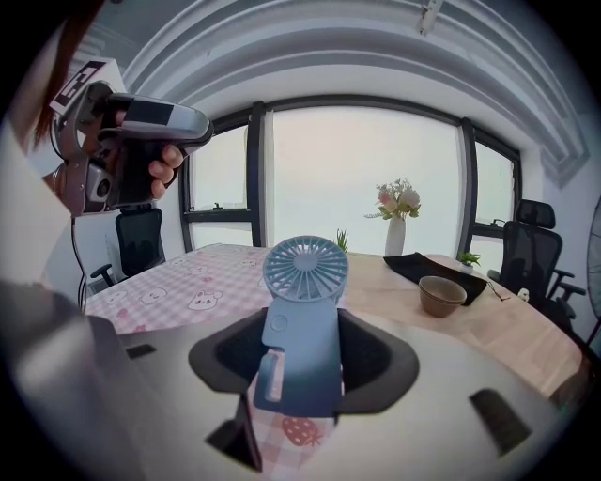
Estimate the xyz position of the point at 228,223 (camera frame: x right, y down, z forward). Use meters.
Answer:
(-0.658, -0.153, 1.165)

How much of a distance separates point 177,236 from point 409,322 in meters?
1.80

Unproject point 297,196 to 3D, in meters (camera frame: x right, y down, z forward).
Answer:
(-0.045, -0.331, 1.047)

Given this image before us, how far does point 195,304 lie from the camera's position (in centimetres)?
27.6

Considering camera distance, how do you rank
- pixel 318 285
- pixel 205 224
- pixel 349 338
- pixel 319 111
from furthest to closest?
pixel 205 224 > pixel 319 111 > pixel 318 285 > pixel 349 338

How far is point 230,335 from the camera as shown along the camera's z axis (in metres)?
0.06

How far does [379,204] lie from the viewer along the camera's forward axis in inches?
19.61

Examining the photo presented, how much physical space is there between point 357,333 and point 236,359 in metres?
0.07

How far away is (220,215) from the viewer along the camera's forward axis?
1144mm

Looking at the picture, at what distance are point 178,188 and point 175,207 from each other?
0.20 metres

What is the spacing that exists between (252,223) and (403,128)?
1.37 meters

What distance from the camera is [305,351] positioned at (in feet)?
0.23

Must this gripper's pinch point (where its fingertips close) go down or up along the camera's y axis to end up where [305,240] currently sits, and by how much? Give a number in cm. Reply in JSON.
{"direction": "up", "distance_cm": 5.3}

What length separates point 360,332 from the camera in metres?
0.07

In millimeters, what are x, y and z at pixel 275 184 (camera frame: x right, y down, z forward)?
(-215, -437, 1057)

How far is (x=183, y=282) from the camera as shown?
36.0 centimetres

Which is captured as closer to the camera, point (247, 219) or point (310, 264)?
point (310, 264)

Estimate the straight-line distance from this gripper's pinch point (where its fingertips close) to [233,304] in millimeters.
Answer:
264

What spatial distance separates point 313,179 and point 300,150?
0.25m

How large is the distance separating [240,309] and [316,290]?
267mm

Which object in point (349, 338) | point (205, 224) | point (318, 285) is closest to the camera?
point (349, 338)

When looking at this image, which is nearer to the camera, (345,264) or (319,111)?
(345,264)

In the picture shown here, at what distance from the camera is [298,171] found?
996mm

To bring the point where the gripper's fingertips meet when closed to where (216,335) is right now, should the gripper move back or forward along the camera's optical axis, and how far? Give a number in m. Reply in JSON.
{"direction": "back", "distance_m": 0.054}

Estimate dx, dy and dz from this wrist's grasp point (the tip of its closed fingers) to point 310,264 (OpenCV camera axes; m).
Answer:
(0.012, -0.035, 0.000)

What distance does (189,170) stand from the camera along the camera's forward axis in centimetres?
115.4

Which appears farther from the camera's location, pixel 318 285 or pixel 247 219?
pixel 247 219
